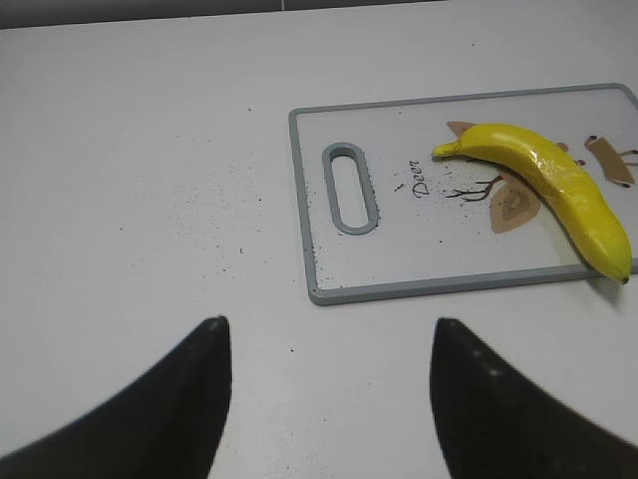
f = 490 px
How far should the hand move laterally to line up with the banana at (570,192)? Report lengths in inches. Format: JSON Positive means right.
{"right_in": 7.6}
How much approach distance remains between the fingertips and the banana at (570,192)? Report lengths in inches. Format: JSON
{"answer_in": 10.9}
